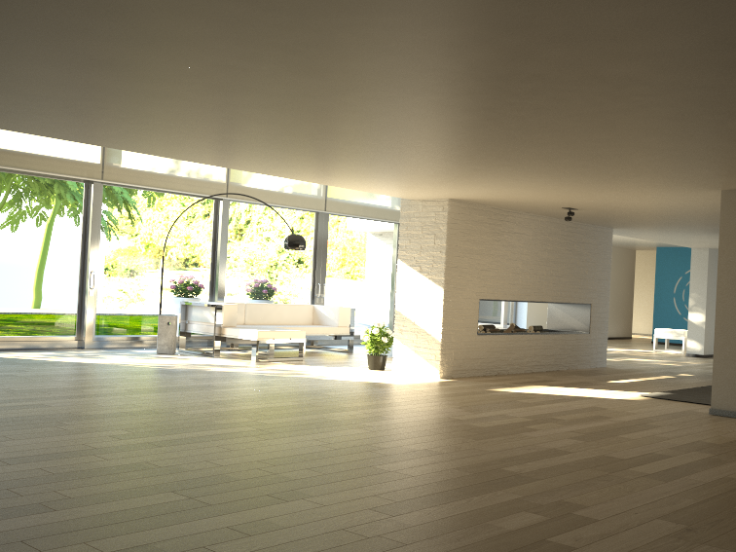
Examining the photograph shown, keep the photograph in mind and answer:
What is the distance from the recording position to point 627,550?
3.24 metres

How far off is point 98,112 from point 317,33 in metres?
2.50

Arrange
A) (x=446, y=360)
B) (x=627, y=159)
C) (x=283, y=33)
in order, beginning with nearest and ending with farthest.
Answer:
(x=283, y=33) < (x=627, y=159) < (x=446, y=360)

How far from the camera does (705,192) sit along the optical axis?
298 inches

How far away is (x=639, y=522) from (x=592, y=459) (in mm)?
1415

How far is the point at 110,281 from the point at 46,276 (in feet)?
2.61

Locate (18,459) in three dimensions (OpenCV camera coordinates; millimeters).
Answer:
(-1750, 920, 4431)

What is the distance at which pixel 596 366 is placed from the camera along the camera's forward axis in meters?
11.8

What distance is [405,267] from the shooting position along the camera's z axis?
968 cm

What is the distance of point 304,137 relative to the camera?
19.6 feet

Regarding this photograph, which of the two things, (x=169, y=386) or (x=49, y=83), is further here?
(x=169, y=386)

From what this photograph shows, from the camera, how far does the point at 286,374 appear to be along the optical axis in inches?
356

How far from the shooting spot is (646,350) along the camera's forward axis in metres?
16.3

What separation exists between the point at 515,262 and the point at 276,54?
6831mm

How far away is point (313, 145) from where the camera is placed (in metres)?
6.27

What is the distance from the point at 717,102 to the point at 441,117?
1522mm

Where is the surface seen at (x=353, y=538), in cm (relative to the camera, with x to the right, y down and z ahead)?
(-5, 99, 327)

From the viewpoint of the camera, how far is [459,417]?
6.53 m

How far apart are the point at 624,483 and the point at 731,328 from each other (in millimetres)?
3383

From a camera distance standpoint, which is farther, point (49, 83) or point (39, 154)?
point (39, 154)

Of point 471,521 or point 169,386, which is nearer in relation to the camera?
point 471,521

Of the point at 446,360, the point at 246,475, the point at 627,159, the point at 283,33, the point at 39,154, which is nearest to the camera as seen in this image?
the point at 283,33

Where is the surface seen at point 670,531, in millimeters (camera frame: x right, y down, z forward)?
(1263, 1066, 3539)
